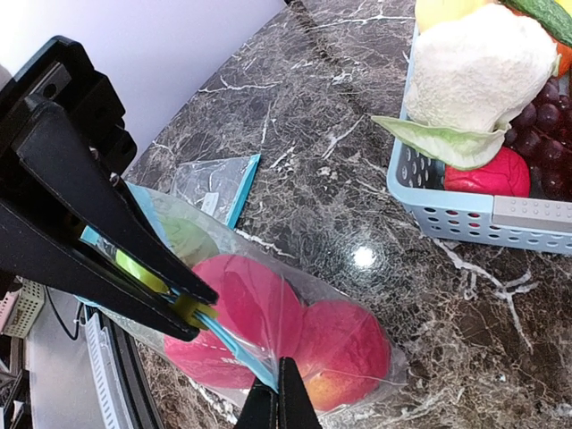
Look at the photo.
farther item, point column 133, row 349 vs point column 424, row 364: Point column 133, row 349.
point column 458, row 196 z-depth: 14 cm.
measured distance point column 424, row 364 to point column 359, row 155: 21 cm.
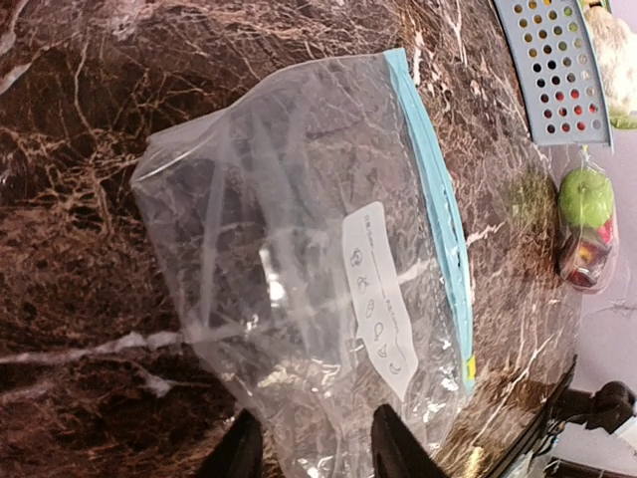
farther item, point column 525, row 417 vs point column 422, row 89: Point column 525, row 417.
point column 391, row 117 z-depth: 14 cm.
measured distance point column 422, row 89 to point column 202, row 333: 15 cm.
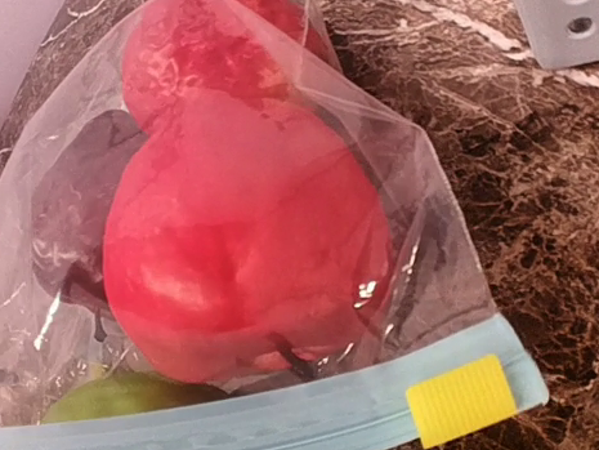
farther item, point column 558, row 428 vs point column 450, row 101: Point column 450, row 101.
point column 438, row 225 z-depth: 12 cm.
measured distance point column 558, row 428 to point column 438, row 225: 7 cm.
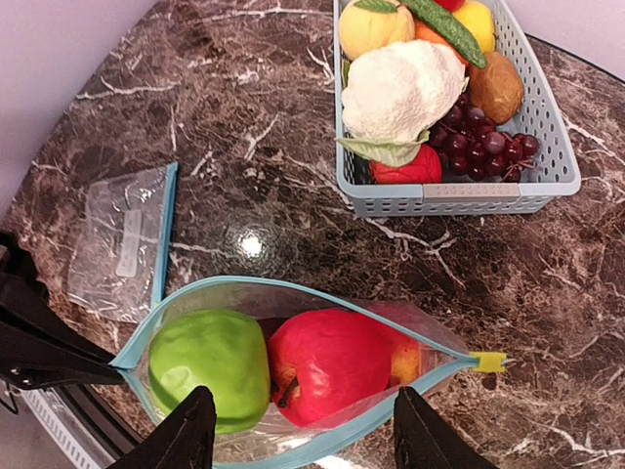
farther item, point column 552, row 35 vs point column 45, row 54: Point column 45, row 54.
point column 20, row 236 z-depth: 45 cm.
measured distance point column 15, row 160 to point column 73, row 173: 20 cm.
